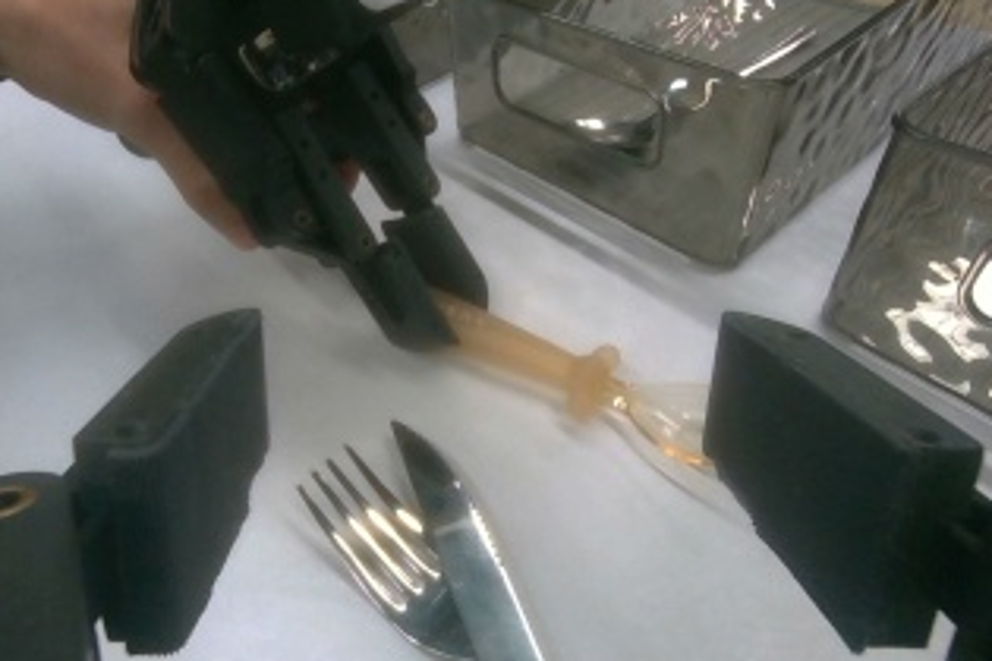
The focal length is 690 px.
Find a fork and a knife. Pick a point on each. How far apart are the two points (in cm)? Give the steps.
Fork: pixel (385, 552), depth ≈ 18.8 cm
Knife: pixel (461, 536), depth ≈ 18.6 cm
Difference across the image ≈ 2.1 cm
Depth difference = 18.8 − 18.6 = 0.2 cm
Straight-line distance = √(difference across the image² + depth difference²) = √(2.1² + 0.2²) = 2.1 cm
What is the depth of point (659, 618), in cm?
17.0
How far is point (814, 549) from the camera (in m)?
0.078
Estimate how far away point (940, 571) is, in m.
0.067
